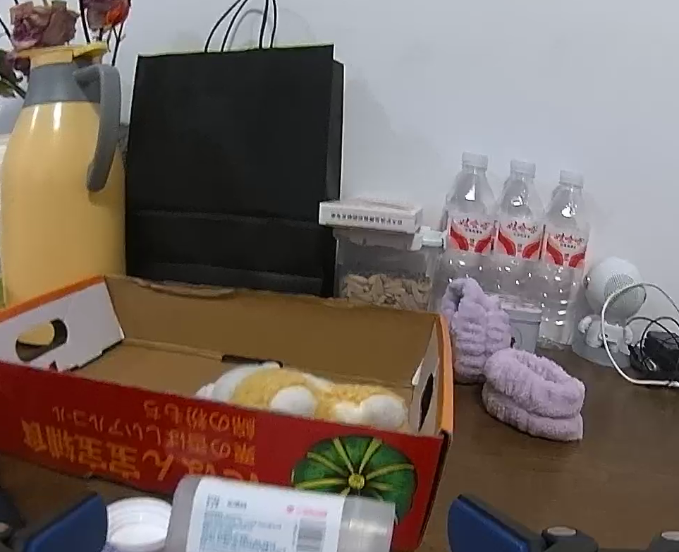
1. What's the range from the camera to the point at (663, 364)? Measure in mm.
571 millimetres
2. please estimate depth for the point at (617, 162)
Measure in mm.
619 millimetres
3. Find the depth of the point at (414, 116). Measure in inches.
25.6 inches
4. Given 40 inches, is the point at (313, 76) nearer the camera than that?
yes
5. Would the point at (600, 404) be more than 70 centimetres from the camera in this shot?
no
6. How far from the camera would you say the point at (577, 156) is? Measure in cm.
62.6 centimetres
